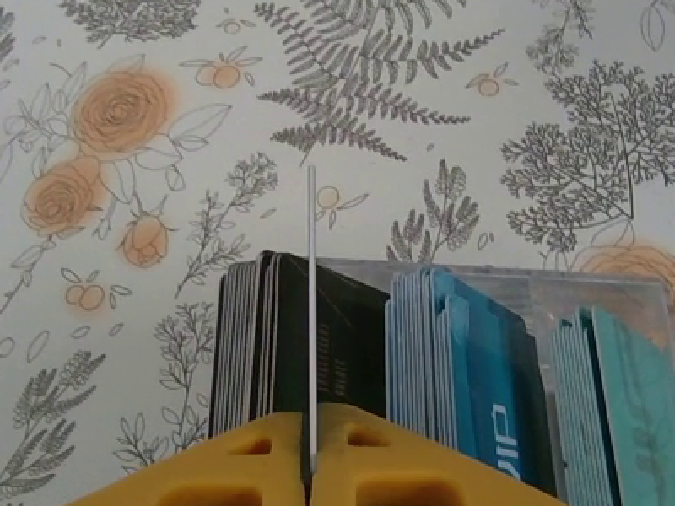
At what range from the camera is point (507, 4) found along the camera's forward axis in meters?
0.260

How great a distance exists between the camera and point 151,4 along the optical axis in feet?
0.887

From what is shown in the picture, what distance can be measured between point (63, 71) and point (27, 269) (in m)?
0.086

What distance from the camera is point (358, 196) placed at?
0.232 metres

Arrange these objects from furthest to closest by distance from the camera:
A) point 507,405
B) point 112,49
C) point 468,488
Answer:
point 112,49 → point 507,405 → point 468,488

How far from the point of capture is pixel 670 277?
0.216m

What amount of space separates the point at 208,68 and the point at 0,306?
11.7 cm

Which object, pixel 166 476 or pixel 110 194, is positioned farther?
pixel 110 194

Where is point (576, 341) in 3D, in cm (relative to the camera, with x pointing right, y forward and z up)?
(5.5, 15.9, -2.0)

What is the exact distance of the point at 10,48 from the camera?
0.266 m

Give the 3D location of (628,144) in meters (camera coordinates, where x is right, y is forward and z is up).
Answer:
(0.101, 0.234, 0.038)

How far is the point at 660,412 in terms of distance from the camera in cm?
16.3

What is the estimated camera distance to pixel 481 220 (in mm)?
227

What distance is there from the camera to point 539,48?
25.1 centimetres

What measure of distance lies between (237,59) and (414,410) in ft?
0.552

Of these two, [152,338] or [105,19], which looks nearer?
[152,338]

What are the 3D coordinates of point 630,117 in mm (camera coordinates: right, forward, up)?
(104, 238, 49)

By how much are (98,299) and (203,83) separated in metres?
0.092

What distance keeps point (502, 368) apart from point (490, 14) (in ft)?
0.511

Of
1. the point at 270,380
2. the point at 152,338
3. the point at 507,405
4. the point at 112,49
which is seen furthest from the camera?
the point at 112,49

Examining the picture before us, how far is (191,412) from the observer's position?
0.683 ft

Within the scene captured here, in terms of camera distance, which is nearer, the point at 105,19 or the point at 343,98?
the point at 343,98

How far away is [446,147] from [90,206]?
13.0 centimetres
